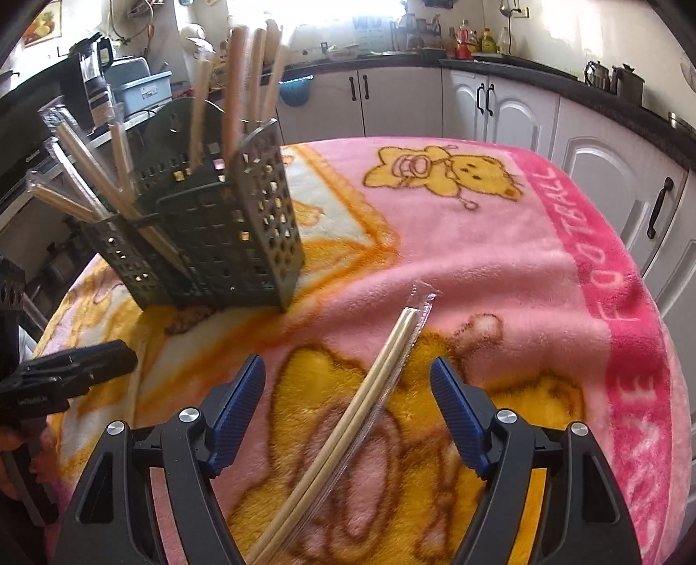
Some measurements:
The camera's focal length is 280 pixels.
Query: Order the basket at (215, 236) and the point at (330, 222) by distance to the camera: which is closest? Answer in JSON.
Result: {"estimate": "basket at (215, 236)"}
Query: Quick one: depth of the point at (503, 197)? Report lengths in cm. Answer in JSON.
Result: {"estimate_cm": 27.9}
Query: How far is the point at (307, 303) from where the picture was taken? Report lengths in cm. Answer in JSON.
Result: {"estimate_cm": 19.6}
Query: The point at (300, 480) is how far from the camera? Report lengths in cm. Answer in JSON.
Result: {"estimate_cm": 11.5}
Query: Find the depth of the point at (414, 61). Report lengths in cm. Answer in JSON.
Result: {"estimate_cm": 96.6}
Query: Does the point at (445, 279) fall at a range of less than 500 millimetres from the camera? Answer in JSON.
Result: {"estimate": true}
